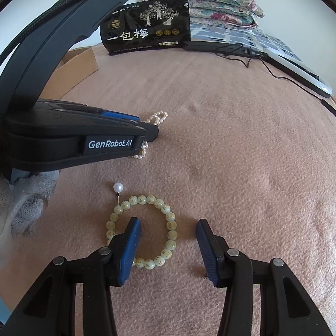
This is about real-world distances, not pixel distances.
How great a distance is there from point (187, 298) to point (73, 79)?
391mm

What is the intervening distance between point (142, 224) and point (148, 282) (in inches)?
1.87

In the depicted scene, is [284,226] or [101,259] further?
[284,226]

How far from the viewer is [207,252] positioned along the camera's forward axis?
80 mm

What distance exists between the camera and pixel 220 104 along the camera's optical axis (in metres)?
0.191

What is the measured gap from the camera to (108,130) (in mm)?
68

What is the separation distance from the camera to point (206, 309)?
8.2cm

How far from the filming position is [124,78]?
25.0 centimetres

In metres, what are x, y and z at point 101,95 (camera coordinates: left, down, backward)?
(0.107, -0.120, -0.225)

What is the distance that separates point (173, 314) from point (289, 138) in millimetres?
228

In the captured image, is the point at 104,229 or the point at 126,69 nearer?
the point at 104,229

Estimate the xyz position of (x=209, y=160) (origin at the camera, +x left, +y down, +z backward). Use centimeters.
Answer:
(-3.9, -0.7, -14.7)

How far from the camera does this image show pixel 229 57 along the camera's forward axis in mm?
291

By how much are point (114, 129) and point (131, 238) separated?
0.063 m

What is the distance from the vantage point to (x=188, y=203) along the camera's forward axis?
128 millimetres

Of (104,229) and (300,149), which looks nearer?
(104,229)

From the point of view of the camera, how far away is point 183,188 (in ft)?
0.441

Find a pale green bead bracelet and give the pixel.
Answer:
(172, 227)
